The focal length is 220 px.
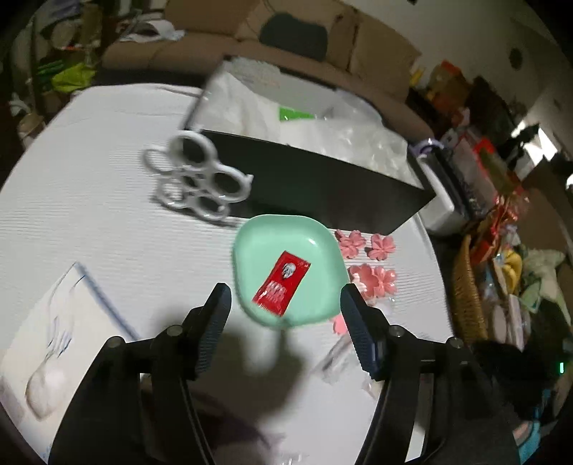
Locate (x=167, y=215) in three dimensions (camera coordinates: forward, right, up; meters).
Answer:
(0.232, -0.137, 0.017)

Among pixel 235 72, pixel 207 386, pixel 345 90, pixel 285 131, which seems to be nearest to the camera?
pixel 207 386

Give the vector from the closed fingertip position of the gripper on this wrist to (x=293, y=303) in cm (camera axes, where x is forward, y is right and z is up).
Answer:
(9.9, 0.9, -4.4)

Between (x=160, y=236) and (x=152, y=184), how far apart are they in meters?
0.079

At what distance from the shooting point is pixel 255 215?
0.264 meters

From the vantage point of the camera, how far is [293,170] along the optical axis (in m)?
0.204

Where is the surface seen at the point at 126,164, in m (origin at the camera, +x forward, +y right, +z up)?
(0.243, -0.225, 0.094)

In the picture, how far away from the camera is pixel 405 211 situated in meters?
0.286

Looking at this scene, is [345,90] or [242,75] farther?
[345,90]

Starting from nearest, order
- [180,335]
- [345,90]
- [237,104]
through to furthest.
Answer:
1. [180,335]
2. [237,104]
3. [345,90]

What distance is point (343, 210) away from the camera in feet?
0.889

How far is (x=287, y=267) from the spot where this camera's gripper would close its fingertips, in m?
0.115

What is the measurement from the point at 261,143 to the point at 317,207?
11.3cm

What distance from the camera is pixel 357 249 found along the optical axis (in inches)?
11.37

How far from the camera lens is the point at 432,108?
1.059m

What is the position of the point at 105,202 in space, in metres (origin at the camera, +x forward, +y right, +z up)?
(0.206, -0.222, 0.034)

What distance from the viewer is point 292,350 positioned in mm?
202

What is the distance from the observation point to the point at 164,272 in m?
0.199

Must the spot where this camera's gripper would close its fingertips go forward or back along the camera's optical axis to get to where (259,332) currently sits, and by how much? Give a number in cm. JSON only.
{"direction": "forward", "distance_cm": 7.2}

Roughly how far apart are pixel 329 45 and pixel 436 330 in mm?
1473

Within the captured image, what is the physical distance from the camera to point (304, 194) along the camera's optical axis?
0.237 meters

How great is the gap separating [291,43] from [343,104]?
35.41 inches

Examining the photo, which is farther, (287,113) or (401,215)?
(287,113)

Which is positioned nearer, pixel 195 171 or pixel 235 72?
pixel 195 171

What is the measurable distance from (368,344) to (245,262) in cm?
17.9

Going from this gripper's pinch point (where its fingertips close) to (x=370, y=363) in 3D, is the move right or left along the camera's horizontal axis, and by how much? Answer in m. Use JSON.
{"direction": "right", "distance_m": 0.031}

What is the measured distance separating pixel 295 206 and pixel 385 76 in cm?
146.4
